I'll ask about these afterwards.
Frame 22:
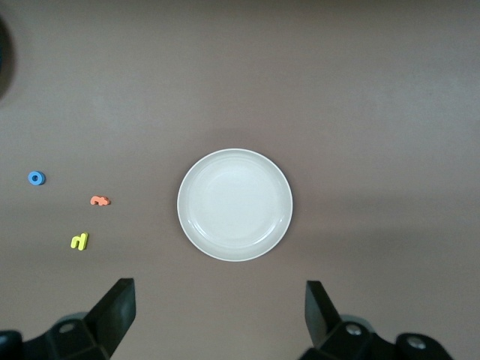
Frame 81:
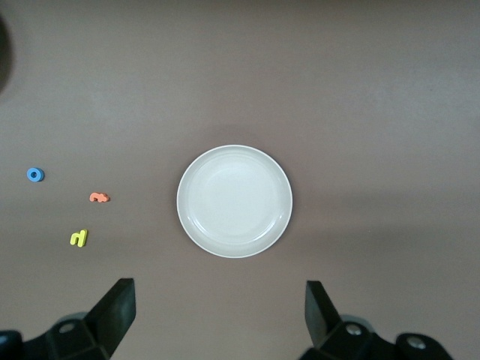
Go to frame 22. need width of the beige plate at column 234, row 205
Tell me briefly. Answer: The beige plate at column 234, row 205 is approximately 7.9 in in width.
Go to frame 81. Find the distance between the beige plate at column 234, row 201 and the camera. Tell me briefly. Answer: Along the camera's viewing axis, the beige plate at column 234, row 201 is 20.4 in out.
